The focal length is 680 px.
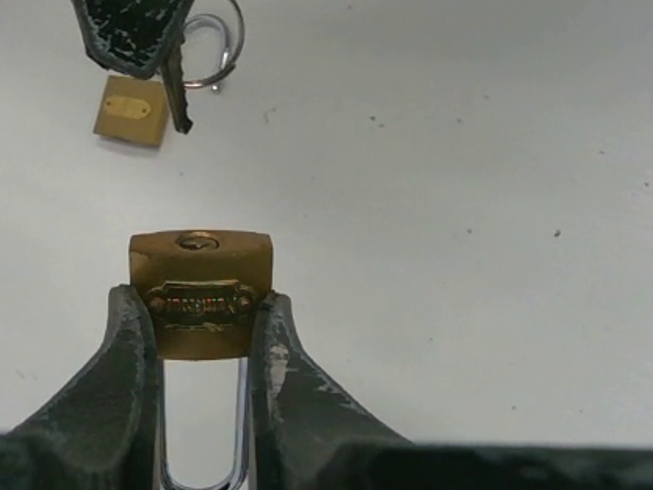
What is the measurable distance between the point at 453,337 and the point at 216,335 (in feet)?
1.05

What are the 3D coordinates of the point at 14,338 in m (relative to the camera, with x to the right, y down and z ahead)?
(-0.275, 0.084, 0.567)

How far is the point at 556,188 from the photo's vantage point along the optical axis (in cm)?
40.2

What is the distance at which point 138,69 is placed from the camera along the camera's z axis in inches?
4.82

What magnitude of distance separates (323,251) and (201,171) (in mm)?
119

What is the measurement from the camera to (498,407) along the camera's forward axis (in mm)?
403

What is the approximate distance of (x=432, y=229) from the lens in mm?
428

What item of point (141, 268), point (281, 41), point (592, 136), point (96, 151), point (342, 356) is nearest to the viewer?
point (141, 268)

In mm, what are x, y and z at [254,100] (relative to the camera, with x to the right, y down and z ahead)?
(-54, -105, 491)

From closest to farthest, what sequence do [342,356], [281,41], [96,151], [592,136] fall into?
[592,136]
[342,356]
[281,41]
[96,151]

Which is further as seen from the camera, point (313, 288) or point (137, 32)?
point (313, 288)

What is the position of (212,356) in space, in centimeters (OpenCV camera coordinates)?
(-1.8, 1.7, 10.2)

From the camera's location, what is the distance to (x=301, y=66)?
1.569 ft

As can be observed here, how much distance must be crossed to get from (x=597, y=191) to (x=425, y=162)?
0.10 m

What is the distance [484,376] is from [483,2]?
0.740 feet

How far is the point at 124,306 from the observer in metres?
0.13

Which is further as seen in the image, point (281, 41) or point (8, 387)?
point (8, 387)

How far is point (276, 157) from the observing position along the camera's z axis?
47.8cm

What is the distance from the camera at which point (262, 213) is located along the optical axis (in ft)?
1.57

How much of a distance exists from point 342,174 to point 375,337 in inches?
4.26

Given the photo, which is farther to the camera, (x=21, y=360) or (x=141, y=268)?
(x=21, y=360)

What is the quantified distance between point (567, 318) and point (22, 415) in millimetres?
434

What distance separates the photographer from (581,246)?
0.39 meters
